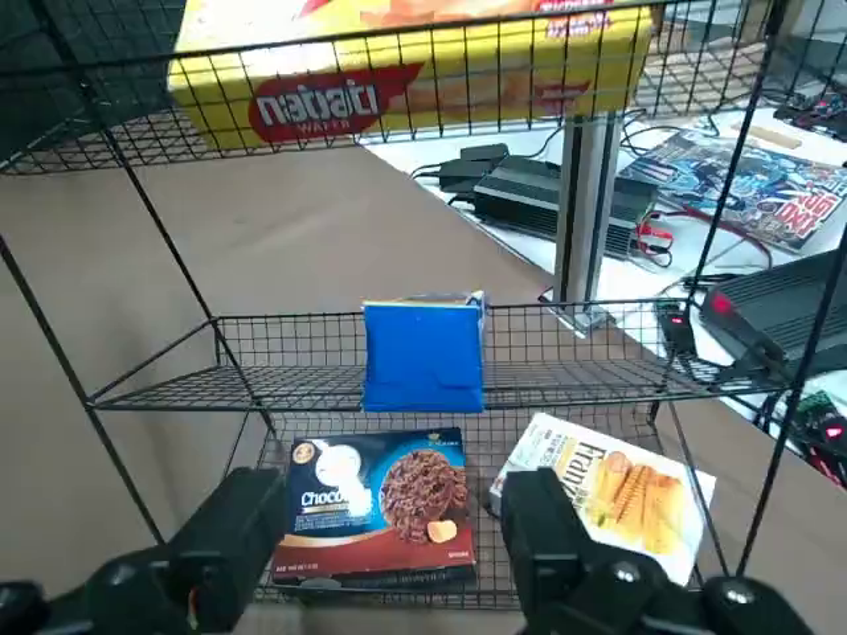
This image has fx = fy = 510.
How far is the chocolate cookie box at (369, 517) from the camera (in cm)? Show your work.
Actual span ≈ 12.7 cm
Endpoints: (364, 434), (374, 587)
Apparent span = √((374 − 364)² + (587 − 434)²) = 153 px
Distance = focal length × actual span / apparent span = 510 × 12.7 / 153 = 42.3 cm
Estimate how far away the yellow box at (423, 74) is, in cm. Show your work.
Actual span ≈ 19.2 cm
Endpoints: (168, 74), (639, 74)
Apparent span = 639 − 168 = 471 px
Distance = focal length × actual span / apparent span = 510 × 19.2 / 471 = 20.8 cm
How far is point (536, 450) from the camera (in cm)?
45.2
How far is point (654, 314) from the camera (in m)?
0.62
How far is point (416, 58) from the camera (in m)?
0.20
